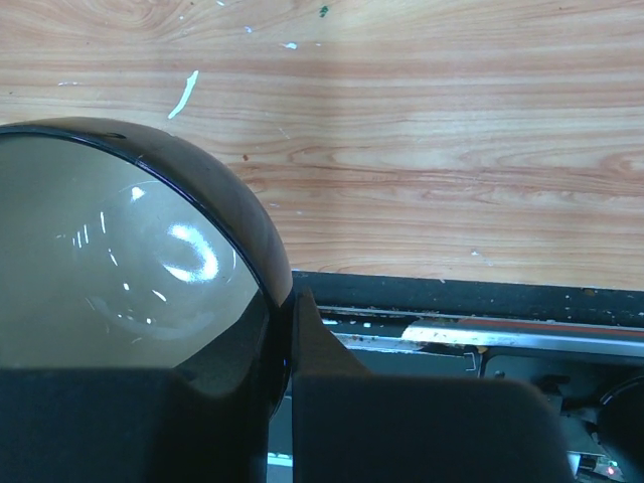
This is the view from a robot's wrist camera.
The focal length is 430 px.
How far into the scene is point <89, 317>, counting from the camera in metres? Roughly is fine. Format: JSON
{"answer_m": 0.17}
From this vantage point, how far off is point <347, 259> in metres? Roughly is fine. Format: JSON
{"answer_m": 0.28}
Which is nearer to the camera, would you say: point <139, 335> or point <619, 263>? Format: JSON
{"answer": "point <139, 335>"}
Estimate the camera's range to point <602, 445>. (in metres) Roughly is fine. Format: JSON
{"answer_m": 0.28}
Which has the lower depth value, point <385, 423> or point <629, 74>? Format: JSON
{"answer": "point <385, 423>"}
